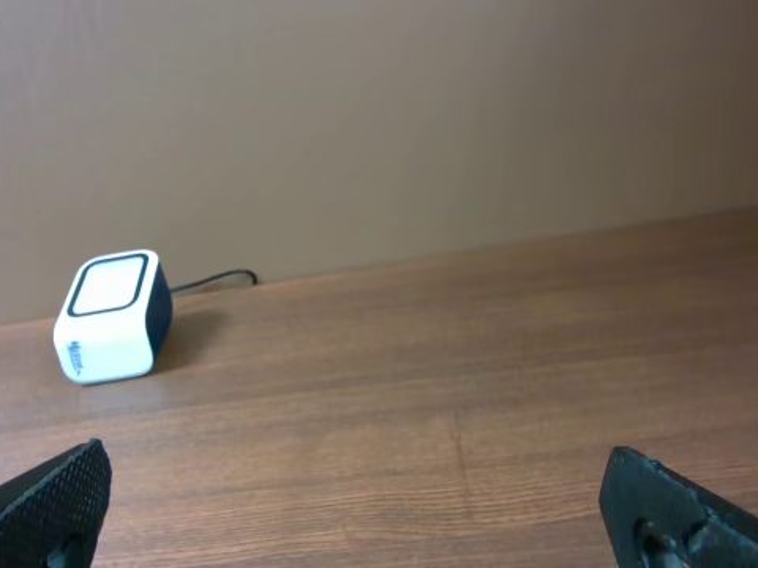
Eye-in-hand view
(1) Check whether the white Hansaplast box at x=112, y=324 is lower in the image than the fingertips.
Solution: no
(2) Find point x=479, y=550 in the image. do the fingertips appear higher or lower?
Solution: higher
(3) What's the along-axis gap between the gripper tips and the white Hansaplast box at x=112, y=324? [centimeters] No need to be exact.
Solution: about 34 centimeters
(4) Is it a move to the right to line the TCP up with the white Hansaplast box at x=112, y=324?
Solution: no
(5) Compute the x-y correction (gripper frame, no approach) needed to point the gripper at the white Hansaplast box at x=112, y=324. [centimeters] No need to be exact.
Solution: left 22 centimeters, down 16 centimeters
